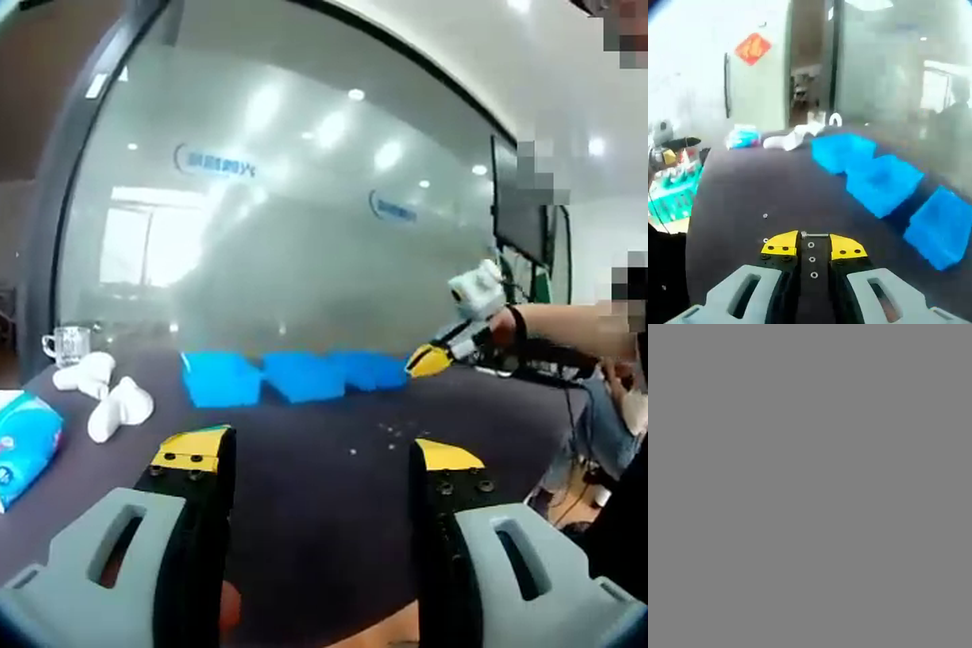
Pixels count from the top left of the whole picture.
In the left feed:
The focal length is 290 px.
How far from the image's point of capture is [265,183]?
2.396 ft

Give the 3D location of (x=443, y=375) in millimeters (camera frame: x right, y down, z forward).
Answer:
(321, 142, 717)

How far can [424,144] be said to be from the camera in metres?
1.02

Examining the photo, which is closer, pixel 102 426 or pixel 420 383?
pixel 102 426

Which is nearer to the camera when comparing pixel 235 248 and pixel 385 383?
pixel 385 383

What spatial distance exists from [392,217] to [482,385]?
66.1 centimetres

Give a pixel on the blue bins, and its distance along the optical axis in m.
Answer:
(299, 374), 0.477 m

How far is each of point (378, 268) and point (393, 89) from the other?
0.82m

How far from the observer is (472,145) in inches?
48.03

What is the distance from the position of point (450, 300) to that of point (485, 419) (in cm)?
88.3

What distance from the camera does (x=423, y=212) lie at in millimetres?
1058

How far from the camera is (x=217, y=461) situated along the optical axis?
8.2 cm

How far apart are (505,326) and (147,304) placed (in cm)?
76.6

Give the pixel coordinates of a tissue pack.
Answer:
(2, 441)

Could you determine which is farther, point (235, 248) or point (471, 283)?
point (235, 248)

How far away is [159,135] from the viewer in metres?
0.55

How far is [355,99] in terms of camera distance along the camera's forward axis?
0.82 meters

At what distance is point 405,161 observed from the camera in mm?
980

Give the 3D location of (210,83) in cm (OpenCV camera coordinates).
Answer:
(-34.0, -70.9, 57.7)
